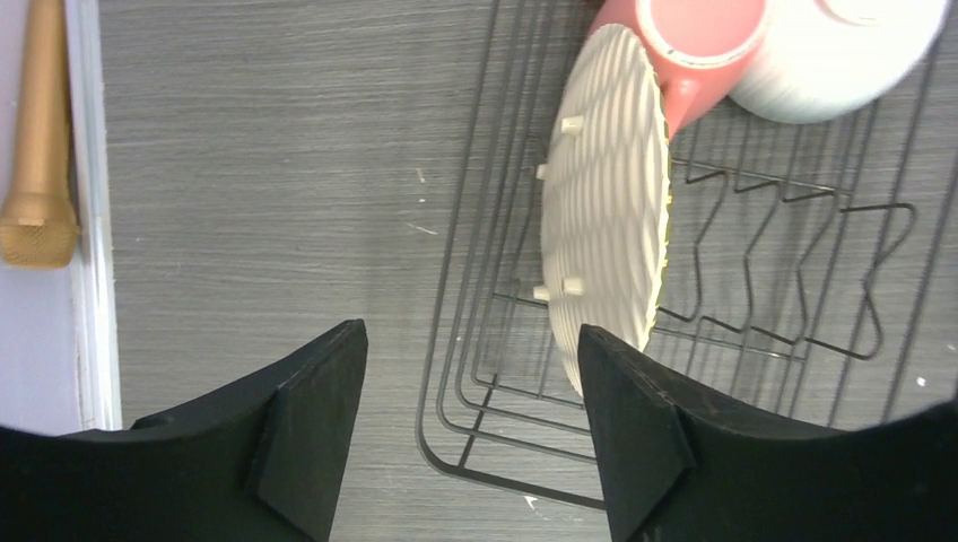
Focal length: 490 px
Held up as a printed transparency and seen from its reverse side, which side of the small white cup @ 843,45 would the glossy pink mug @ 699,34 be on, left or right?
Right.

If the image is given a quarter turn counterclockwise, would the small white cup @ 843,45 end up below or above the glossy pink mug @ 699,34?
Above.

